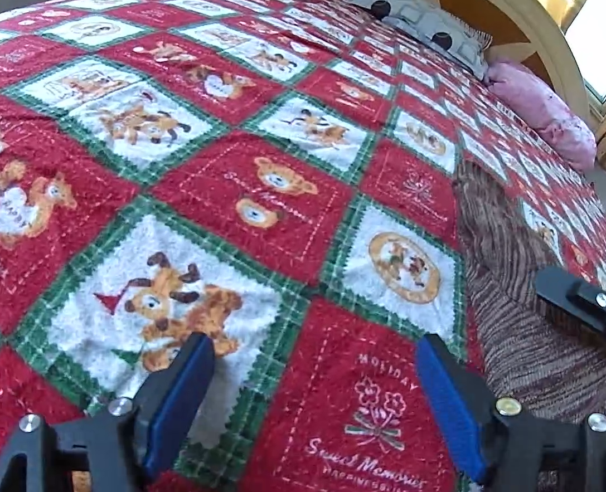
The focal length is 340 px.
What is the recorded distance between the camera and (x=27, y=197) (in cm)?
11.7

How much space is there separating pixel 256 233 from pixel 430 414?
11.8 cm

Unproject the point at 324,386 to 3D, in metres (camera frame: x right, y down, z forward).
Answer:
(0.008, 0.055, 0.125)

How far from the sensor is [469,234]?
9.23 inches

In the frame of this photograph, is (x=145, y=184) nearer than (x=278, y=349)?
No

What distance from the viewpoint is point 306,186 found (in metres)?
0.204

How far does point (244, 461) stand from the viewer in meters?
0.095

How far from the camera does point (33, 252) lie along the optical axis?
105 mm

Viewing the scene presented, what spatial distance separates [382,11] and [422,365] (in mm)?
1380

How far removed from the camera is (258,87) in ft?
0.875

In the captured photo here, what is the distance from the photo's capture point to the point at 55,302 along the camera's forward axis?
0.324 feet

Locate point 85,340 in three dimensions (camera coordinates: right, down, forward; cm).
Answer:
(-7.5, 3.2, 9.7)

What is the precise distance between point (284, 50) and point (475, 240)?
0.960 ft

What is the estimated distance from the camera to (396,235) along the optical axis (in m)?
0.206

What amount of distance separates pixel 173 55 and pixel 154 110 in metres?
0.101

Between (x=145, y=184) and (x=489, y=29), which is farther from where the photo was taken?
(x=489, y=29)

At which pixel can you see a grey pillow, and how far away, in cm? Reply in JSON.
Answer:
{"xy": [426, 23], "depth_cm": 105.4}

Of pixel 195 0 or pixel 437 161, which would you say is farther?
pixel 195 0

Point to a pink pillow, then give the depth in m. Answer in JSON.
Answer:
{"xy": [543, 109], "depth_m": 0.998}
